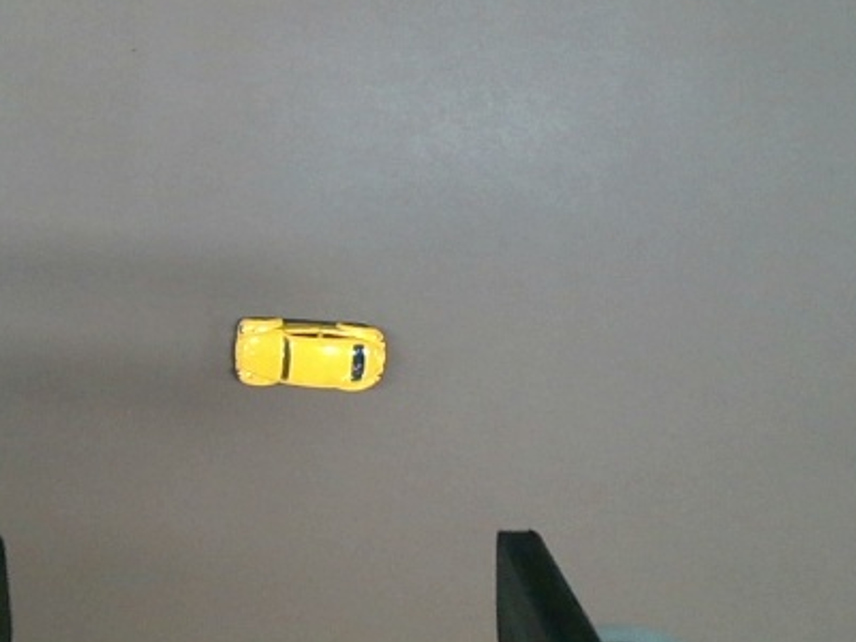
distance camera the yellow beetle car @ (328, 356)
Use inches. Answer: 22.6 inches
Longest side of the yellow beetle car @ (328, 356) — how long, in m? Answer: 0.104 metres
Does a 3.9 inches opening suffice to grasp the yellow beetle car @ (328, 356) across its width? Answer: yes
